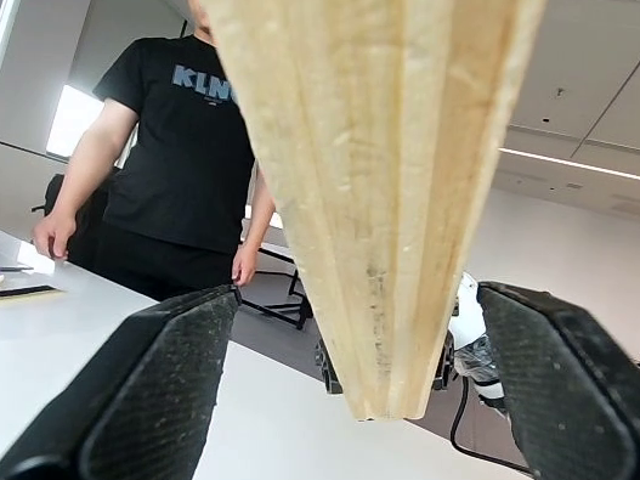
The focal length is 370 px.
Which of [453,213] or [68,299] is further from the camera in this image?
[68,299]

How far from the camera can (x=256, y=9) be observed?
5.0 cm

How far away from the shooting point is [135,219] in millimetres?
1055

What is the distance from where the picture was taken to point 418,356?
116 mm

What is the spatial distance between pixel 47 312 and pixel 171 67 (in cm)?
69.3

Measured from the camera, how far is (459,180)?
66 mm

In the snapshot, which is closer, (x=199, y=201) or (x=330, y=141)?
(x=330, y=141)

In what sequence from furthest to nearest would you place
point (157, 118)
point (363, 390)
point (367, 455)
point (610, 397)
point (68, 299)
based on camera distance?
1. point (157, 118)
2. point (68, 299)
3. point (367, 455)
4. point (363, 390)
5. point (610, 397)

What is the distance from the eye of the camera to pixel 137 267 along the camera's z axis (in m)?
1.059

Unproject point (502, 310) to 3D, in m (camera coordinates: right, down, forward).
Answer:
(0.043, 0.016, 0.082)

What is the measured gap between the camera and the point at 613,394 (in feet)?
0.158

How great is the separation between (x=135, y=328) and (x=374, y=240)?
4.9 centimetres

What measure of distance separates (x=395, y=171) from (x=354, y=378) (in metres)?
0.090

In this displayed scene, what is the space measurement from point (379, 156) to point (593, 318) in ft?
0.161

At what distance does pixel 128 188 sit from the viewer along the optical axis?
1.056m

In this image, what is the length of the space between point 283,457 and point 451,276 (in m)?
0.447

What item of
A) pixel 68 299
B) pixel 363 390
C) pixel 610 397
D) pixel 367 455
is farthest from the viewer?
pixel 68 299

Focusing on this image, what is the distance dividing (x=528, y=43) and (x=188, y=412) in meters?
0.086

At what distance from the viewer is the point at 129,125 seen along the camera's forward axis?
40.63 inches

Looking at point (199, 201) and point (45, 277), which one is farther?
point (199, 201)

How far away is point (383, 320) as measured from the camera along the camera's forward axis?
0.325ft

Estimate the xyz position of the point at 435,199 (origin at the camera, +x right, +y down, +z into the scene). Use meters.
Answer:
(0.022, -0.008, 0.069)

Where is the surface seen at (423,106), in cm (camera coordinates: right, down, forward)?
(1.6, -2.0, 5.8)
